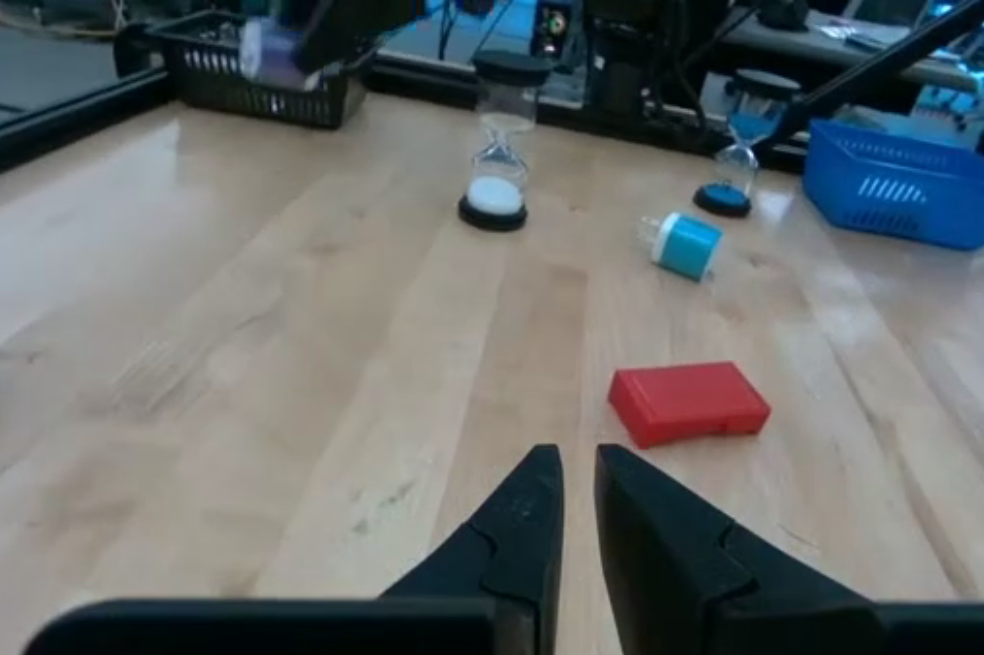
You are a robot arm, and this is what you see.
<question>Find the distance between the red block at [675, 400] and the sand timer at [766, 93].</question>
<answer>I'd say 297 millimetres.</answer>
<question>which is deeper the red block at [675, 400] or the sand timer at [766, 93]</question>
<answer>the sand timer</answer>
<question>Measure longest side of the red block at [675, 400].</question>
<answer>Roughly 64 millimetres at its longest.</answer>
